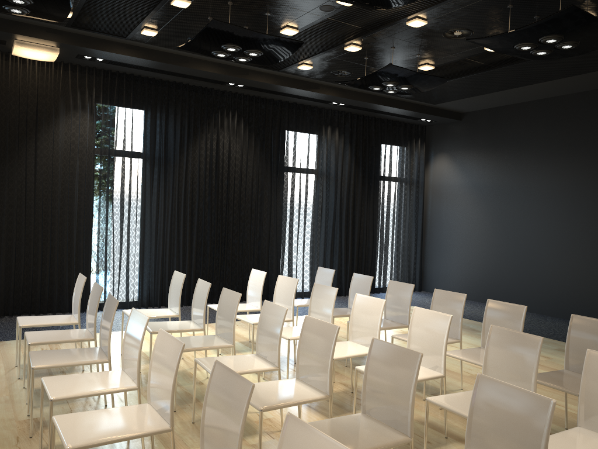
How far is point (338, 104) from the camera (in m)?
9.231
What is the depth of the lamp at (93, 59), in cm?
701.6
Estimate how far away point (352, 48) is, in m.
6.492
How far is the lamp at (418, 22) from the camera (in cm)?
558.8
